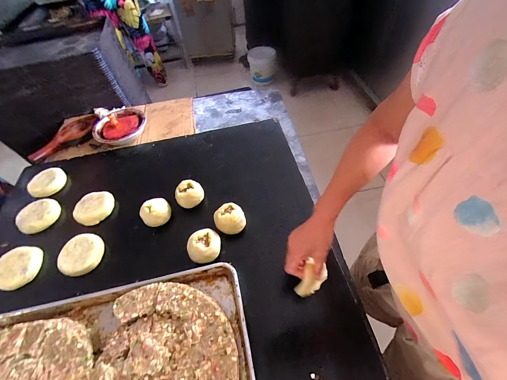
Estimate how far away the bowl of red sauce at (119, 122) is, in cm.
88.1
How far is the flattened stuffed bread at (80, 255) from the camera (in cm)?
59.4
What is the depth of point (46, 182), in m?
0.73
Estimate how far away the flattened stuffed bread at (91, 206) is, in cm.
67.6
